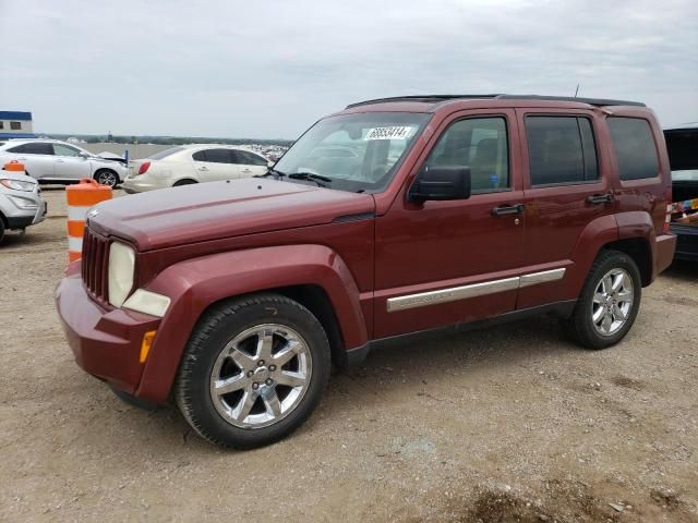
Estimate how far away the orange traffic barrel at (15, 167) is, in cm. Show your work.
Endpoints: (2, 168), (26, 170)
Real size ~ 37.0 cm
Apparent size = sqrt((26 - 2)**2 + (170 - 168)**2) = 24 px
Focal length ~ 580 px
Distance = focal length * real size / apparent size = 580 * 37.0 / 24 = 894.2 cm
